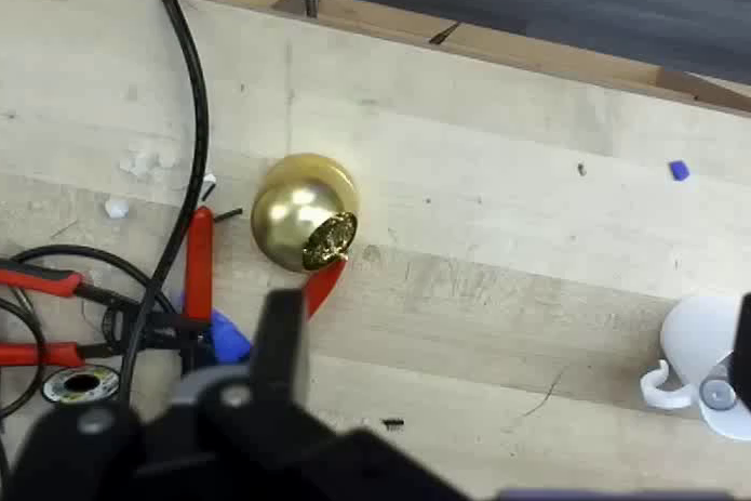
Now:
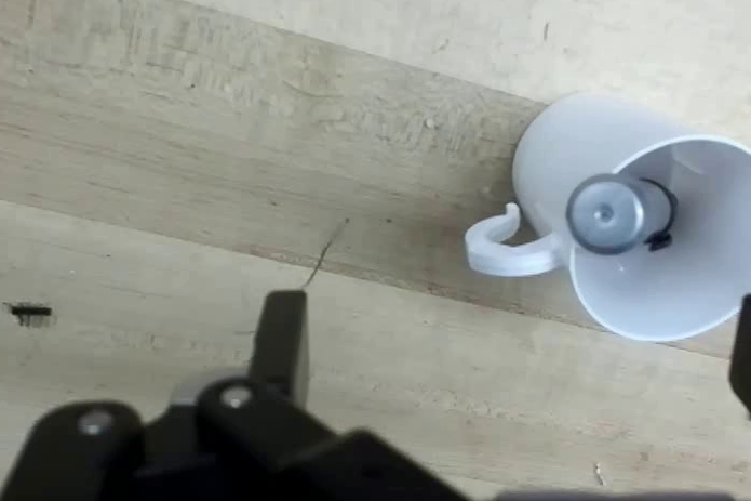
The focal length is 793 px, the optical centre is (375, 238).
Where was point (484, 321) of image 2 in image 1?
[646, 420]
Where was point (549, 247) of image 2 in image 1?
[688, 393]
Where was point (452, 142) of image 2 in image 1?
[625, 324]
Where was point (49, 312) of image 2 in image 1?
[402, 422]
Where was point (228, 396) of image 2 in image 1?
on the gripper
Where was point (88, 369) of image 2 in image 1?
[420, 453]
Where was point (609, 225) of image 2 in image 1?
[719, 398]
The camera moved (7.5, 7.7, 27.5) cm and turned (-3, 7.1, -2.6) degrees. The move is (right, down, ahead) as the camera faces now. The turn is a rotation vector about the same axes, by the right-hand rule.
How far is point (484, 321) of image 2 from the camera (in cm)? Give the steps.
Match in image 1: (646, 420)
Lens distortion: small
With the camera's turn undone = (646, 420) rotated by (3, -7.1, 2.6) degrees = (531, 381)
Disparity in y = 381 - 321 = 60 px
Pixels from centre = 381 - 238 = 143 px
Depth = (focal length * move down - pixels from centre * move ahead) / disparity = (793 * 7.7 - 143 * 27.5) / 60 = (6106.1 - 3932.5) / 60 = 2173.6 / 60 = 36.2 cm
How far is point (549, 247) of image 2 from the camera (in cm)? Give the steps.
Match in image 1: (688, 393)
Lens distortion: small
With the camera's turn undone = (688, 393) rotated by (3, -7.1, 2.6) degrees = (571, 356)
Disparity in y = 356 - 247 = 109 px
Pixels from centre = 356 - 238 = 118 px
Depth = (focal length * move down - pixels from centre * move ahead) / disparity = (793 * 7.7 - 118 * 27.5) / 109 = (6106.1 - 3245) / 109 = 2861.1 / 109 = 26.2 cm
